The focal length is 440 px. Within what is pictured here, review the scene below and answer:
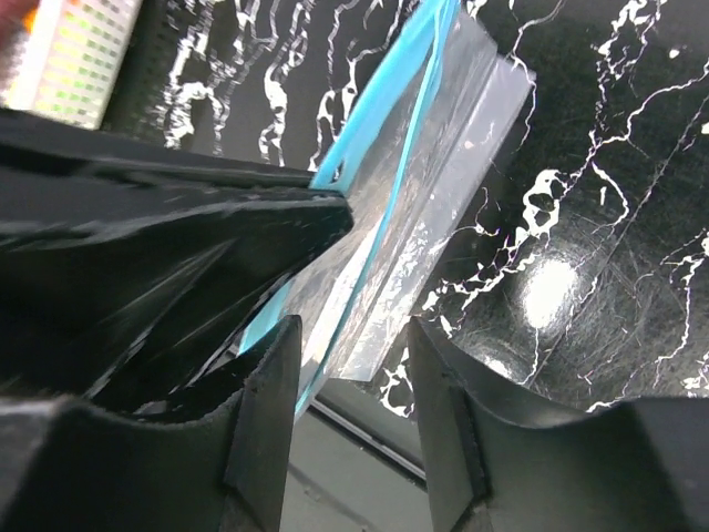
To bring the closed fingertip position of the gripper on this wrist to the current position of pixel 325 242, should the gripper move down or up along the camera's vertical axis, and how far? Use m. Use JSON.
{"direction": "up", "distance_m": 0.027}

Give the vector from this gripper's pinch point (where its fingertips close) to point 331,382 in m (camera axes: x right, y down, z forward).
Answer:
(-0.020, 0.069, 0.193)

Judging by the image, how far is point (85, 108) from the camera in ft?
1.237

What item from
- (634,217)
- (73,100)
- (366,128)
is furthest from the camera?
(73,100)

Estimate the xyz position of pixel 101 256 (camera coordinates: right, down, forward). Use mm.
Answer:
(-46, -3, 77)

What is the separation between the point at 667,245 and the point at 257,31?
0.331 metres

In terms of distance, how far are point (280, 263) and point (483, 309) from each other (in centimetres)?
21.6

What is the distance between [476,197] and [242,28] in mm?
235

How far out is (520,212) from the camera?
0.942 ft

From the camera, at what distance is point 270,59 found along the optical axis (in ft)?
1.121

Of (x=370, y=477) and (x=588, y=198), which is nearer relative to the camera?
(x=588, y=198)

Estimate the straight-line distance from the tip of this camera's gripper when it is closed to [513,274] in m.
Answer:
0.177

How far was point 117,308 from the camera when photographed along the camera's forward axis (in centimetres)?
8.7

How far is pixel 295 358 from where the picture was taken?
118 millimetres

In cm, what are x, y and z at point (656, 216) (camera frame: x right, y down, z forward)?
(18.1, -3.3, 26.1)

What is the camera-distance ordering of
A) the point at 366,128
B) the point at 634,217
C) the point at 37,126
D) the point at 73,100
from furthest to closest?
the point at 73,100 > the point at 634,217 > the point at 366,128 > the point at 37,126

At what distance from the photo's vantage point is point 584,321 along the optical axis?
278 mm

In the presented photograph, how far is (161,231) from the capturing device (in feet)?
0.274

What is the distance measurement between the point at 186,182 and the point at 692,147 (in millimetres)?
288

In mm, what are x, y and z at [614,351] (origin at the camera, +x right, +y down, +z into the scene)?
(162, 52, 273)

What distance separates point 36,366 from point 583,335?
287 mm

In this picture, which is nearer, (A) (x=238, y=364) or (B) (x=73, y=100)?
(A) (x=238, y=364)

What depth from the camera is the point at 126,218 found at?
0.257 feet

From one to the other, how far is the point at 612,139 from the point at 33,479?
0.312 metres

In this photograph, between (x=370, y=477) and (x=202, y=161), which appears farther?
(x=370, y=477)

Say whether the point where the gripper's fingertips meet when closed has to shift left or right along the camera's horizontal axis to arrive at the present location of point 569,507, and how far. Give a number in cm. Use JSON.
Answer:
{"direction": "right", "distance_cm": 2.1}

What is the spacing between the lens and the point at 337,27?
322 millimetres
